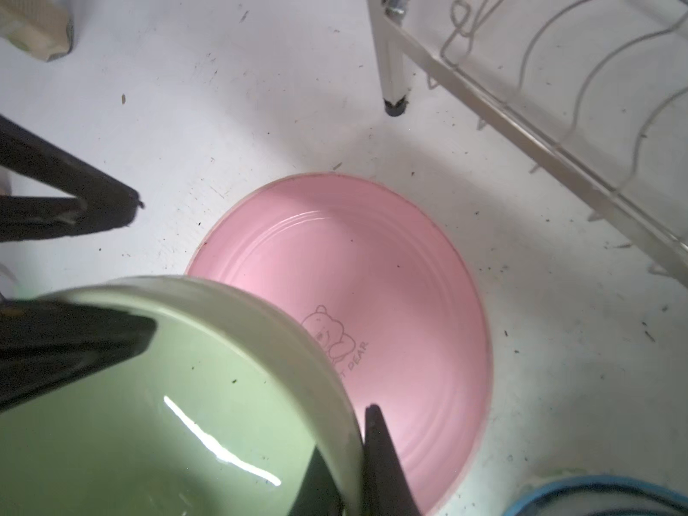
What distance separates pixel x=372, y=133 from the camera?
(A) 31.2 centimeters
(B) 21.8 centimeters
(B) 21.8 centimeters
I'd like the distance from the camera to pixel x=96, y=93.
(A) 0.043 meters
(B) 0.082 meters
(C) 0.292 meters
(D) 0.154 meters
(C) 0.292 meters
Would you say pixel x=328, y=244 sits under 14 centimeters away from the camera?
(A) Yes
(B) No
(B) No
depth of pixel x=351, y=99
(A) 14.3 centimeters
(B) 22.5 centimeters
(B) 22.5 centimeters
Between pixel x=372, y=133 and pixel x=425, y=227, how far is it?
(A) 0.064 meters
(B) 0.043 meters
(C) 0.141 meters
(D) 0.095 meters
(D) 0.095 meters
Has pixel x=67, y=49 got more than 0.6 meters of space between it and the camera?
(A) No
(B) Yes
(A) No
